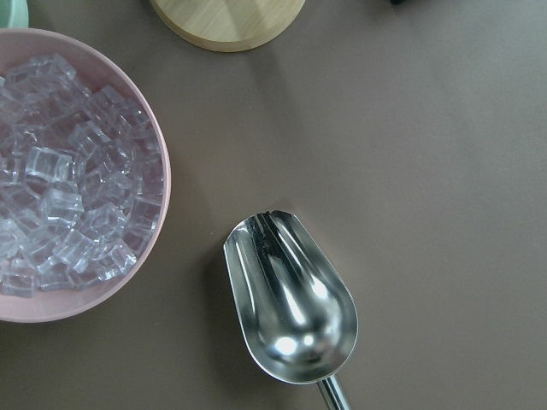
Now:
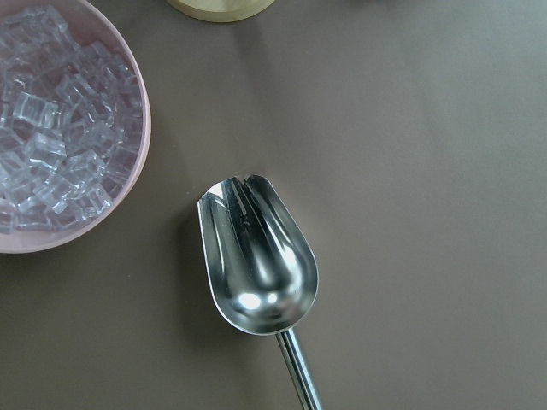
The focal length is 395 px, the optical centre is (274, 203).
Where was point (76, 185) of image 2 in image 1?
[96, 240]
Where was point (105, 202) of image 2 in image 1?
[128, 257]
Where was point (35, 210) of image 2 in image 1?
[56, 270]
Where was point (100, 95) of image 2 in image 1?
[114, 141]
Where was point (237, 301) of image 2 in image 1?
[272, 346]
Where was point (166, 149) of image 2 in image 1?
[185, 189]
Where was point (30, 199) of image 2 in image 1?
[50, 259]
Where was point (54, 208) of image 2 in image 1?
[75, 268]
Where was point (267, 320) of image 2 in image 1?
[306, 365]
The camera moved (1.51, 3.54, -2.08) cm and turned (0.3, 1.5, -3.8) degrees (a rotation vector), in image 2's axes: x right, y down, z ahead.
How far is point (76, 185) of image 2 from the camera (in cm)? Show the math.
Match in image 1: (96, 240)
Lens distortion: small
With the camera's turn undone = (96, 240) rotated by (-0.3, -1.5, 3.8) degrees = (81, 230)
Disparity in y = 230 − 185 = 45 px
Pixels from centre = 230 − 203 = 27 px
Depth = (focal length × move down − pixels from centre × move ahead) ÷ disparity = (395 × 3.54 − 27 × (-2.08)) ÷ 45 = (1398.3 − (-56.16)) ÷ 45 = 1454.46 ÷ 45 = 32.3 cm
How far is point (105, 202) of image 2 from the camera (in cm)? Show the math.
Match in image 1: (128, 257)
Lens distortion: small
With the camera's turn undone = (128, 257) rotated by (-0.3, -1.5, 3.8) degrees = (113, 249)
Disparity in y = 249 − 202 = 47 px
Pixels from centre = 249 − 203 = 46 px
Depth = (focal length × move down − pixels from centre × move ahead) ÷ disparity = (395 × 3.54 − 46 × (-2.08)) ÷ 47 = (1398.3 − (-95.68)) ÷ 47 = 1493.98 ÷ 47 = 31.8 cm
